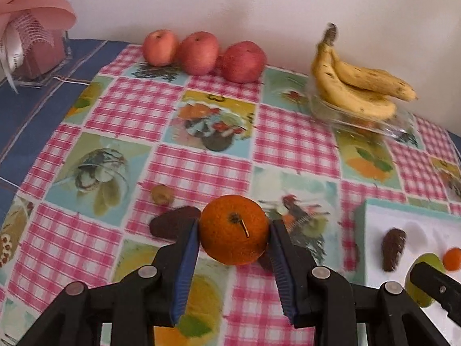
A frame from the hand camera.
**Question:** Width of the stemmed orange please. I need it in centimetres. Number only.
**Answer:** 3.2

